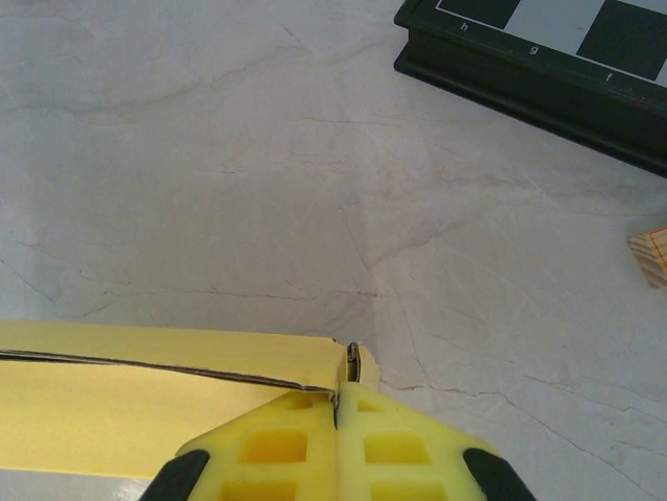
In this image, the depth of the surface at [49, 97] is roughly 312 millimeters.
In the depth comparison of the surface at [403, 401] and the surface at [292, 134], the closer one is the surface at [403, 401].
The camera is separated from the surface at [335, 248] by 247 millimeters.
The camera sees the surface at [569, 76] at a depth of 211 millimeters.
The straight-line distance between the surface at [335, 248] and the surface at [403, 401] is 94 millimeters.
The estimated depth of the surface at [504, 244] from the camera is 233 millimeters.
